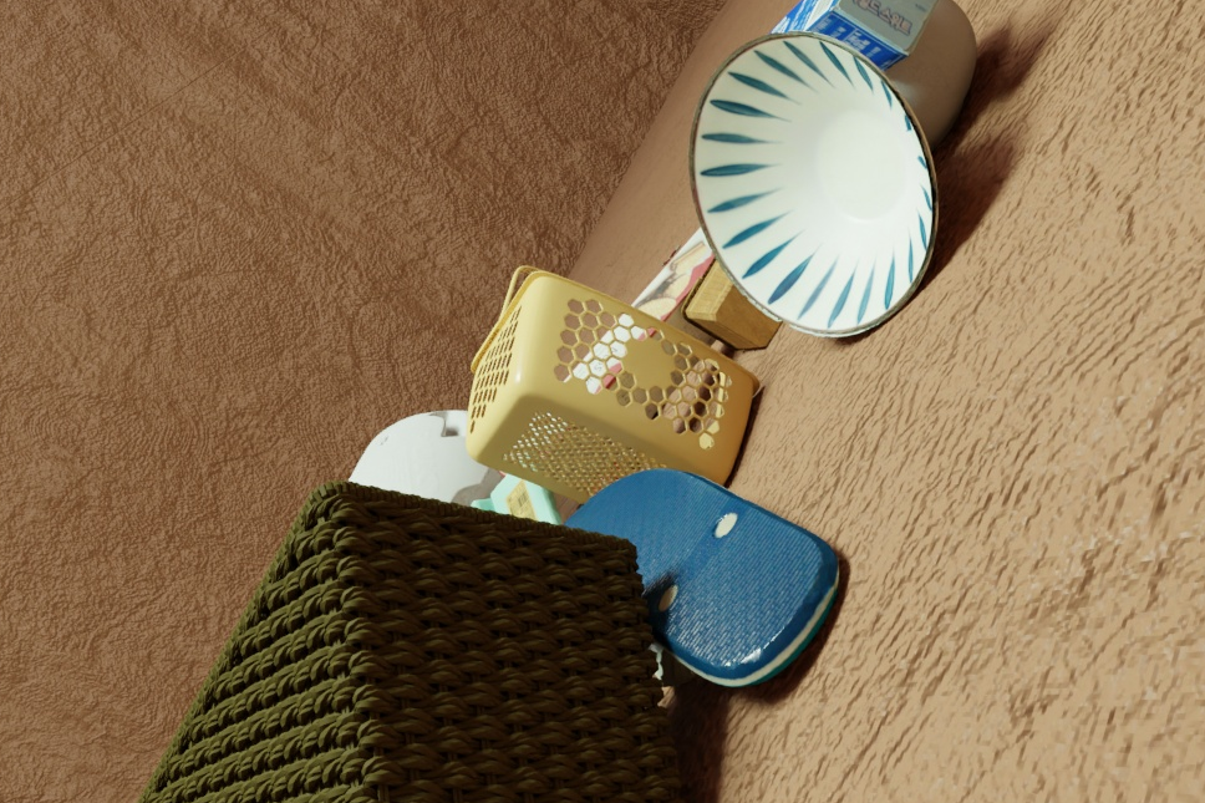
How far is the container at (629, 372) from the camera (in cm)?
81.5
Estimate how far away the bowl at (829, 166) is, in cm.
67.5
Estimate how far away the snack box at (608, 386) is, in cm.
92.5
